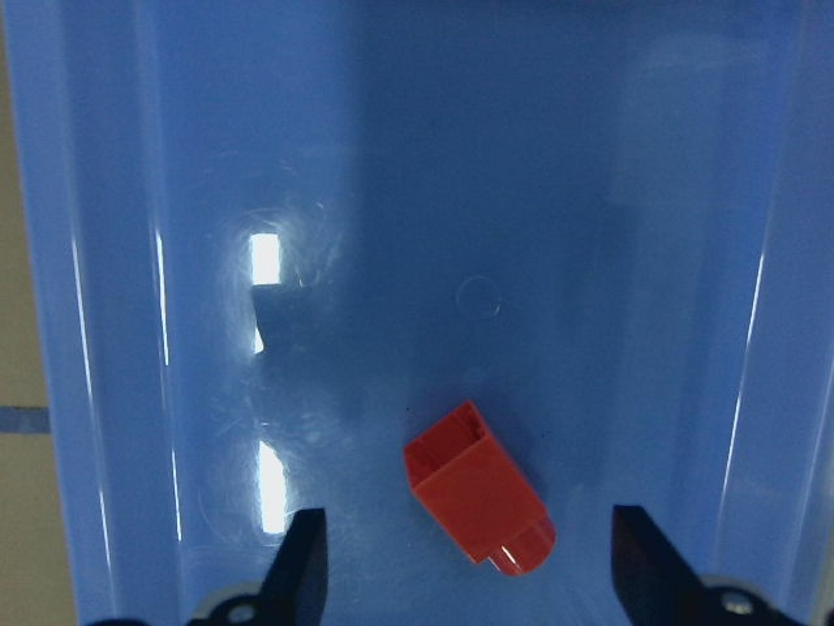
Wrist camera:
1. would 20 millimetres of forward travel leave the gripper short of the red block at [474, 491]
Yep
